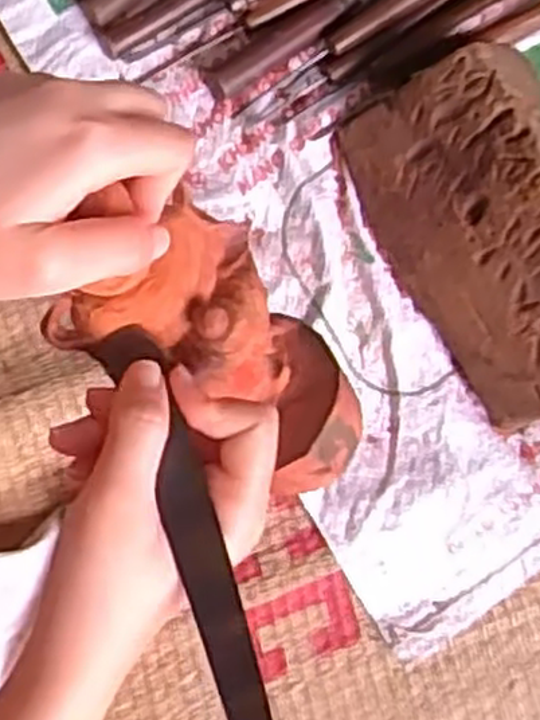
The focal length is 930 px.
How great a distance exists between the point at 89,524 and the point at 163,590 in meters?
0.04

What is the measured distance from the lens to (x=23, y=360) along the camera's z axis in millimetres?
549

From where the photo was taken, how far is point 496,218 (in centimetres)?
54.0

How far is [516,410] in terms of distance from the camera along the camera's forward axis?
56.1 cm

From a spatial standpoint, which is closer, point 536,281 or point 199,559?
point 199,559

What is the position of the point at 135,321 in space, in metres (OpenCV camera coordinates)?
(-0.053, -0.015, 0.361)

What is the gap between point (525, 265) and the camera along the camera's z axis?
1.764ft

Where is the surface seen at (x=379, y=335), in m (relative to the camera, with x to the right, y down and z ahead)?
(0.064, -0.016, 0.570)

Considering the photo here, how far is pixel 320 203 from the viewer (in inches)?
22.55

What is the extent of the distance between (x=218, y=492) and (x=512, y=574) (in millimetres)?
287

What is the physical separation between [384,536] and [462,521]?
0.148ft

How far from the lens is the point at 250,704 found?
1.049 ft

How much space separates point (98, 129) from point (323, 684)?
1.235ft

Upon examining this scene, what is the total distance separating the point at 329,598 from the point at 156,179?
31.8 centimetres

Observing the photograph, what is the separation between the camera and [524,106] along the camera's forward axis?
54.3 cm

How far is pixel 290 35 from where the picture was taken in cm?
57.3

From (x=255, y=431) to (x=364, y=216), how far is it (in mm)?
270

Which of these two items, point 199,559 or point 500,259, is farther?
point 500,259

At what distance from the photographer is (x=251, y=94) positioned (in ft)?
1.88

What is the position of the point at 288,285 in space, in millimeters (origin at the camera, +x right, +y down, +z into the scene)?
(10, -46, 565)
